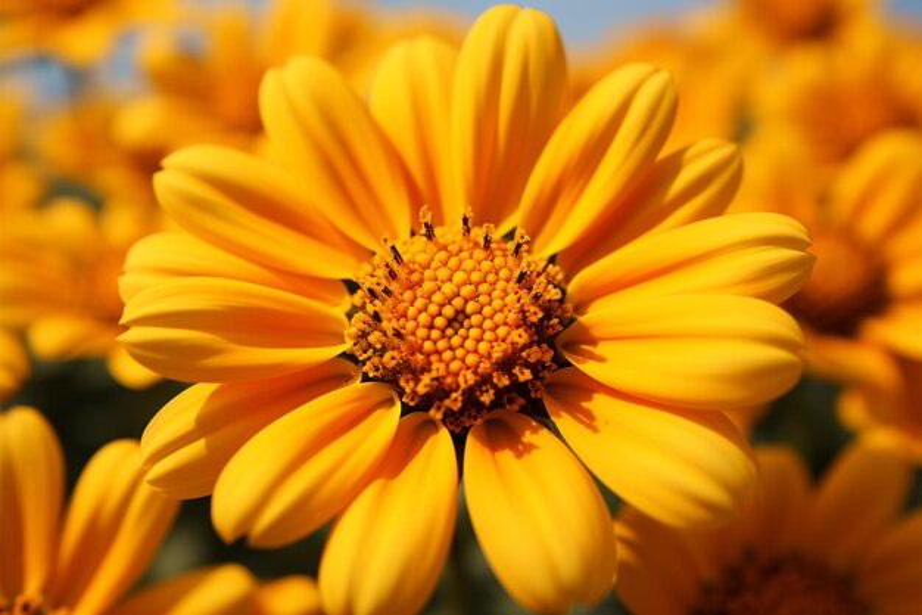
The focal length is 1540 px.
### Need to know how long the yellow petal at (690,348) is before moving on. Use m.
Approx. 0.021 m.

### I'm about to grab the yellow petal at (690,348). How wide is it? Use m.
Approx. 0.010 m.

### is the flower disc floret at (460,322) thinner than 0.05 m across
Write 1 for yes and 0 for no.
1

